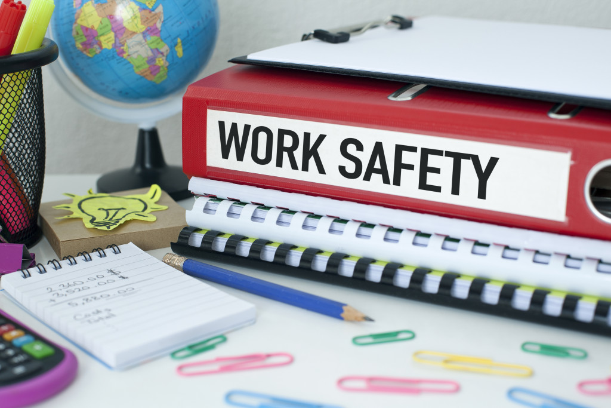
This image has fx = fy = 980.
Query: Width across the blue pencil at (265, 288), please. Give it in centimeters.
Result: 0.7 cm.
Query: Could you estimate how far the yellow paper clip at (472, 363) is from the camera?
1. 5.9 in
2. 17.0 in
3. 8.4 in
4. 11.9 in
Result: 2
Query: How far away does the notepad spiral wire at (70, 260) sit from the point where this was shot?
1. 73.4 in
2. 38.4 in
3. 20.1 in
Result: 3
